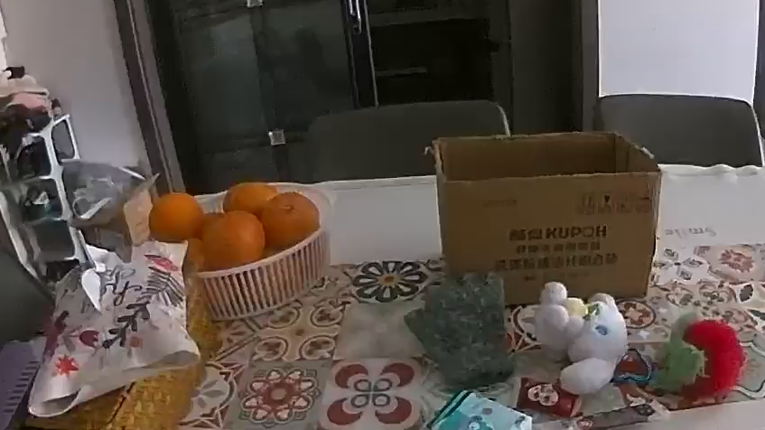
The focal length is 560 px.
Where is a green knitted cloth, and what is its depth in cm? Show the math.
Pixel: (461, 331)
Endpoints: (417, 339), (505, 325)
Span in pixels = √((505 − 417)² + (339 − 325)²) = 89 px
True span ≈ 8.7 cm
Distance = focal length × true span / span in pixels = 560 × 8.7 / 89 = 54.7 cm
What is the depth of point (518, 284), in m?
0.585
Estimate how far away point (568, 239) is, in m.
0.555
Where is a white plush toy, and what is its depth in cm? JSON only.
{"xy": [579, 334], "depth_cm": 48.1}
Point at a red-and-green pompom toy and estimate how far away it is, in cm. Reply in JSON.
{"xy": [704, 359], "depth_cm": 42.9}
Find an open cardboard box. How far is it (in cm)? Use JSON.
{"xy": [545, 214], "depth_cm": 54.0}
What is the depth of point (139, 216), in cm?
179.8
